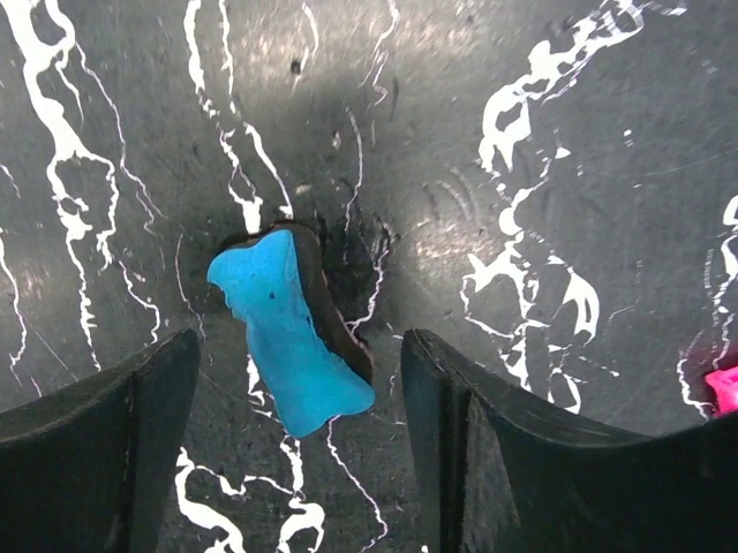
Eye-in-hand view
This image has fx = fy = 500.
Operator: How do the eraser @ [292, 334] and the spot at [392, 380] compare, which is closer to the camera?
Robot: The eraser @ [292, 334], it seems.
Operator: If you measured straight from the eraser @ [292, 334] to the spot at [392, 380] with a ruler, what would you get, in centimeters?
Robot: 5.6 cm or so.
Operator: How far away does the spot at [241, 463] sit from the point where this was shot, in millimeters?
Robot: Around 210 mm.
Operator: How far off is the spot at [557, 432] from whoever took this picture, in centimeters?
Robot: Maybe 7.2 cm.
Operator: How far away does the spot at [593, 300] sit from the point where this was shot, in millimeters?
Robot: About 197 mm.
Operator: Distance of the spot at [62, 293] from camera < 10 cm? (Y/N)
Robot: N
